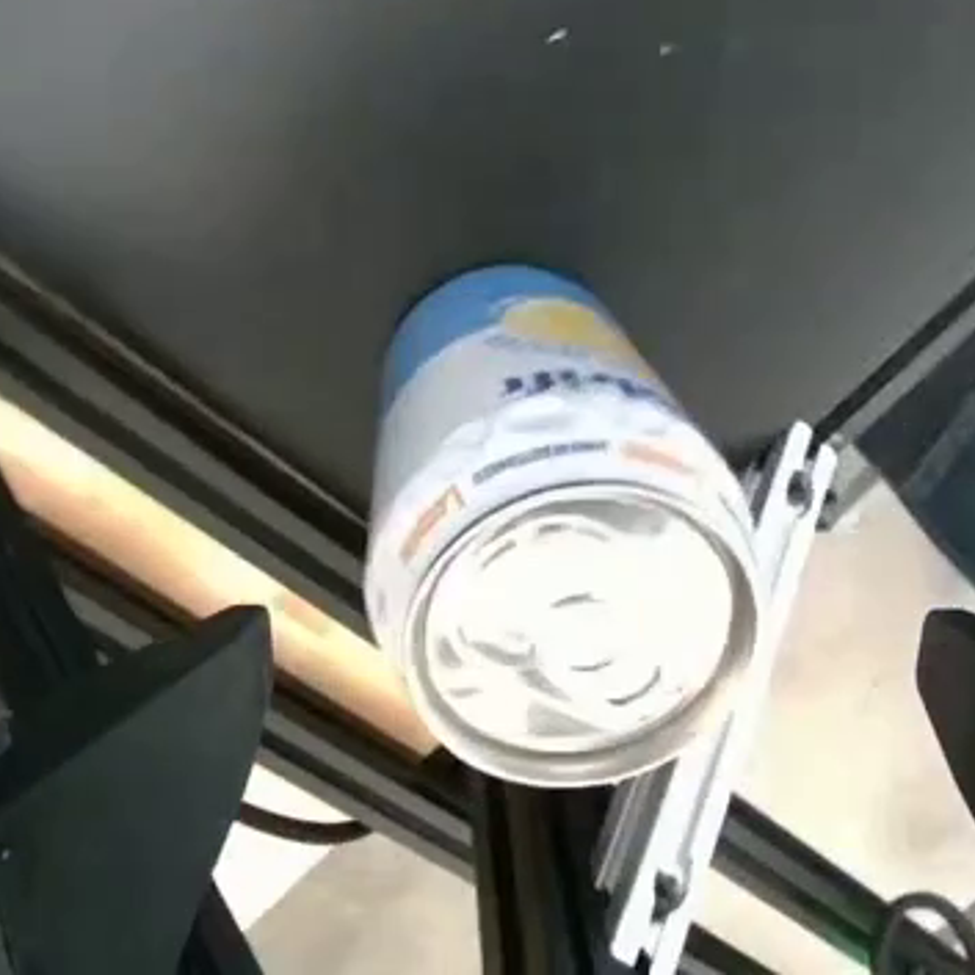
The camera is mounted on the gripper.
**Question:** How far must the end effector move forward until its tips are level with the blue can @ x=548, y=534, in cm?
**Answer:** 1.7

